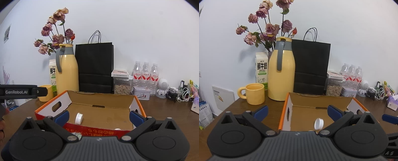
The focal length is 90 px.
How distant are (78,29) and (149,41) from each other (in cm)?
53.9

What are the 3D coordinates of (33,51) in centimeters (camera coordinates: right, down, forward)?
(-74.4, -42.5, 77.2)

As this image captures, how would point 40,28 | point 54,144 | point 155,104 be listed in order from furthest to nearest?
point 40,28
point 155,104
point 54,144

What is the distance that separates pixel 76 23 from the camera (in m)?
0.588

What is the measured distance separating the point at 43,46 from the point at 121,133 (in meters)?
0.649

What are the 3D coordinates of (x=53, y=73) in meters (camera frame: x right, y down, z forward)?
(-0.314, -0.111, 0.570)

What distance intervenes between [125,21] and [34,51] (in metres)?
0.945

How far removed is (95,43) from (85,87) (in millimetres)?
288

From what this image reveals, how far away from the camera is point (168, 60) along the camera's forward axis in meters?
0.510

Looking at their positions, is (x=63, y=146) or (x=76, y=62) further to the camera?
(x=76, y=62)

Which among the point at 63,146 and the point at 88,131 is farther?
the point at 88,131

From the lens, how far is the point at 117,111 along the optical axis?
0.393 meters

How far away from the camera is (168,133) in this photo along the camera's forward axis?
5.0 cm

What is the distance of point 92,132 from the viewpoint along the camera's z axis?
201 millimetres

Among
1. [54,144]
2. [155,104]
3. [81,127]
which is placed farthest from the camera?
[155,104]

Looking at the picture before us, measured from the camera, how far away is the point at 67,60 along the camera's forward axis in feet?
1.482

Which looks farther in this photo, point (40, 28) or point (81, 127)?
point (40, 28)

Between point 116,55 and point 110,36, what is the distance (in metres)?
0.141

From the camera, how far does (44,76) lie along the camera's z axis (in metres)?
0.814

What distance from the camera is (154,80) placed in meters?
0.531

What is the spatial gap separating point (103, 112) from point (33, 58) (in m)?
0.962

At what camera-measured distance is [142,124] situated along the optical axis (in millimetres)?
73

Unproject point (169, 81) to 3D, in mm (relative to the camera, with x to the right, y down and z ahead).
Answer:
(524, -60, 552)
